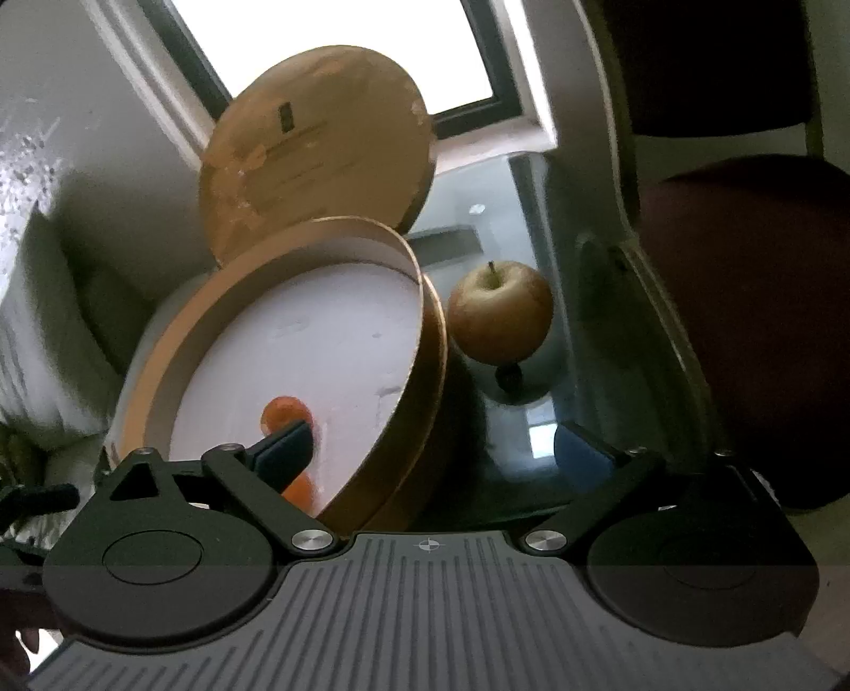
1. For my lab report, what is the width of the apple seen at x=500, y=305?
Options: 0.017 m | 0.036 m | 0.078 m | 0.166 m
0.078 m
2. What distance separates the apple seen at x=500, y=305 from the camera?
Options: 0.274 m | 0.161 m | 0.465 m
0.274 m
